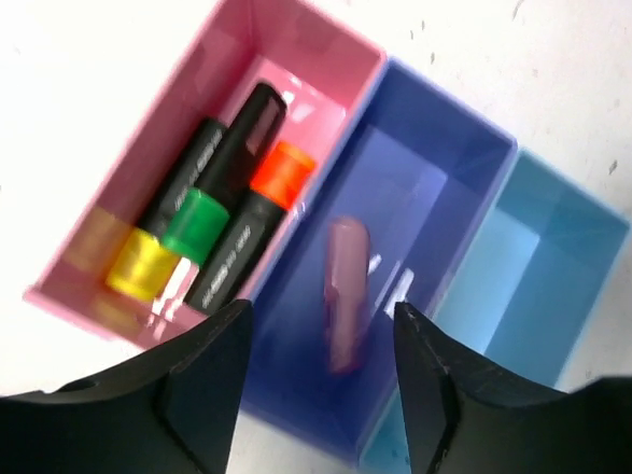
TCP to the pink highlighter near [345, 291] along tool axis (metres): 0.05
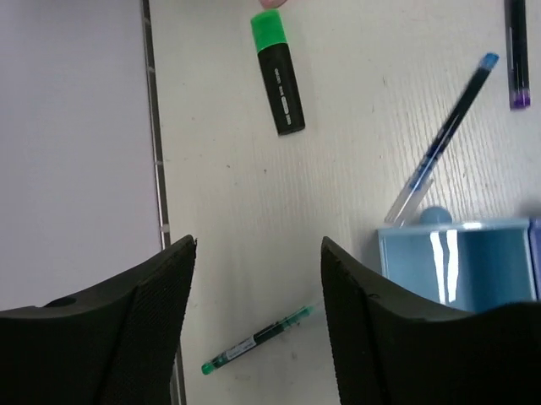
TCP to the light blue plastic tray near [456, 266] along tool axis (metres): 0.04
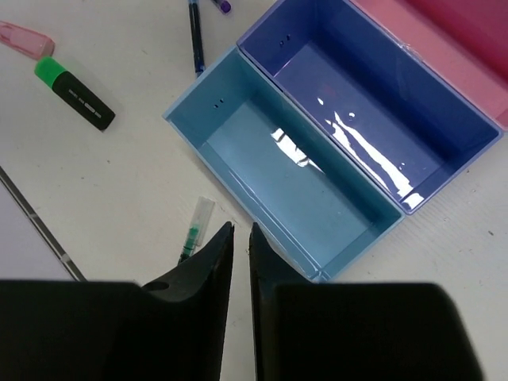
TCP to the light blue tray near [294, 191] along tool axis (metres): 0.09
